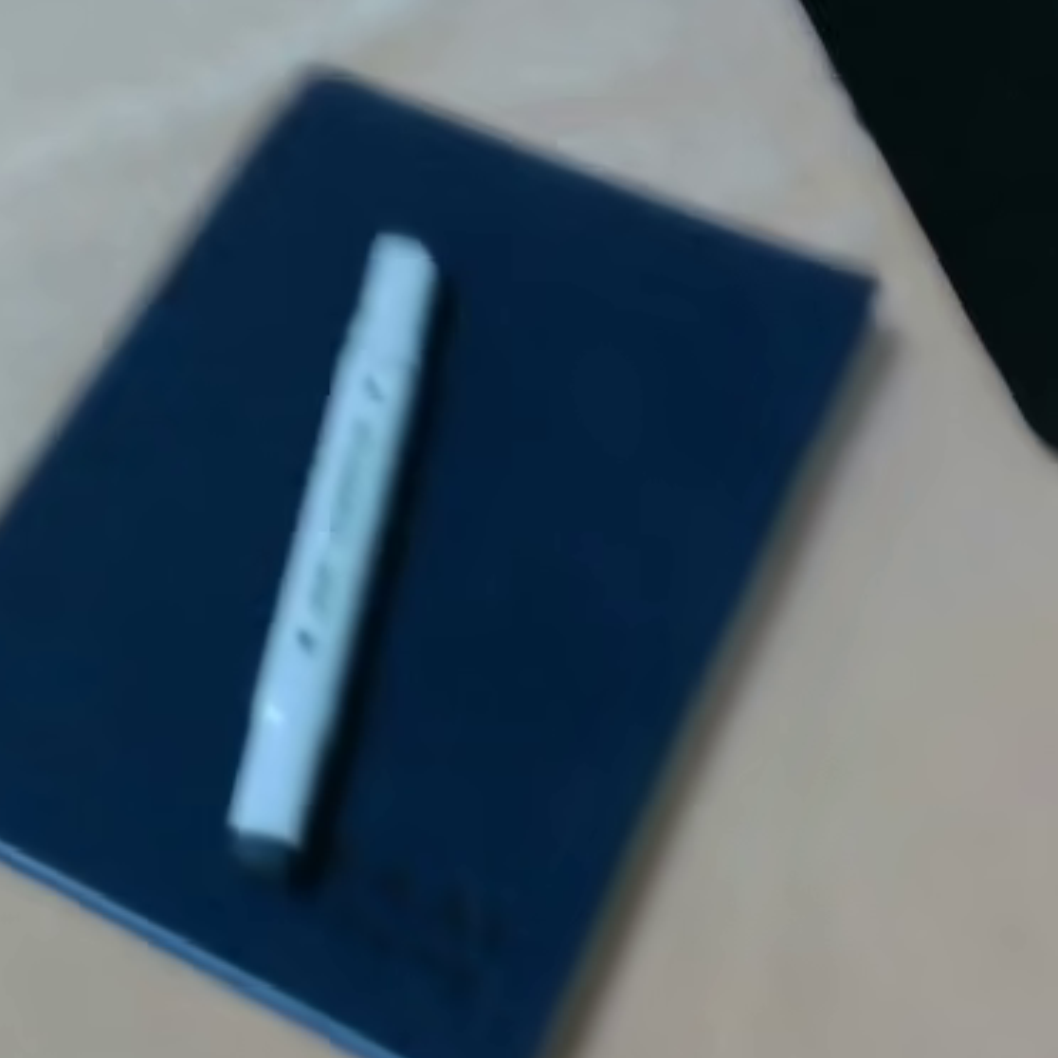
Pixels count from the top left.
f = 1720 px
Tell me if the navy notebook would slide into a 9 cm opening without touching the sides.

no

Can the hand, opened 4 cm, get around the white pen?

yes

Let me check the distance from the white pen at column 365, row 433 to the navy notebook at column 635, row 365. Tell me briefly.

Roughly 6.8 cm.

Estimate how far from the lens the white pen is. Answer in a sentence.

The depth is 36.2 cm.

